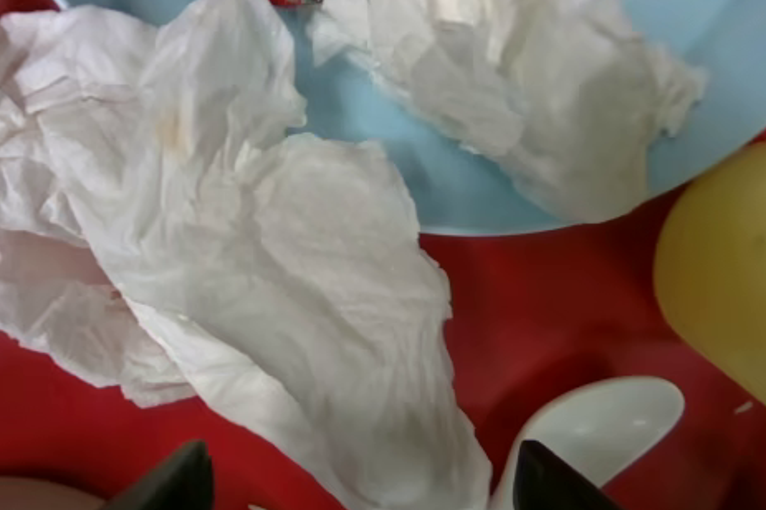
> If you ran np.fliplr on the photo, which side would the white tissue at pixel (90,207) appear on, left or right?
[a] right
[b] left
a
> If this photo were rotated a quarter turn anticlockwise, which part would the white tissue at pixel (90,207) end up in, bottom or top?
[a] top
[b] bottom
b
